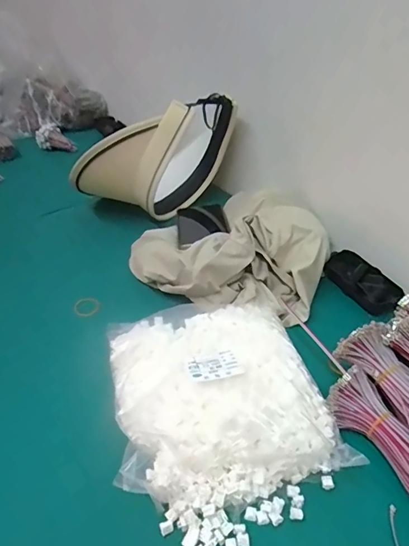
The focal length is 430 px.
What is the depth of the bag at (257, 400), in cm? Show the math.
Edges: (121, 462), (368, 462)
True size ≈ 24.0 cm
Size in the image = 368 − 121 = 247 px
Depth = focal length × true size / size in the image = 430 × 24.0 / 247 = 41.8 cm
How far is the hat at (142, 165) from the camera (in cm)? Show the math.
Edges: (74, 187), (234, 103)
True size ≈ 28.3 cm
Size in the image = √((234 − 74)² + (187 − 103)²) = 181 px
Depth = focal length × true size / size in the image = 430 × 28.3 / 181 = 67.2 cm
